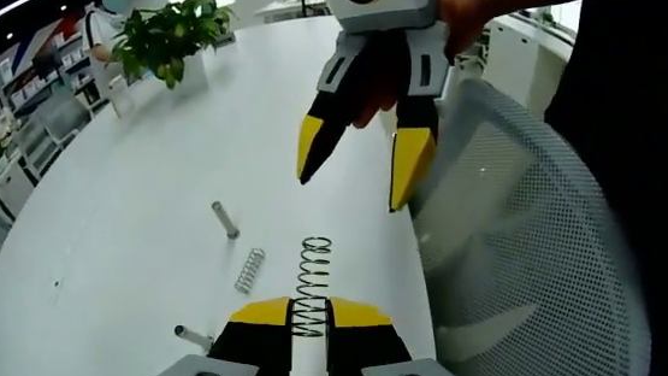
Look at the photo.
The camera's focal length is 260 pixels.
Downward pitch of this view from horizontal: 46°
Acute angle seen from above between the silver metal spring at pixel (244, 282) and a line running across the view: 73°
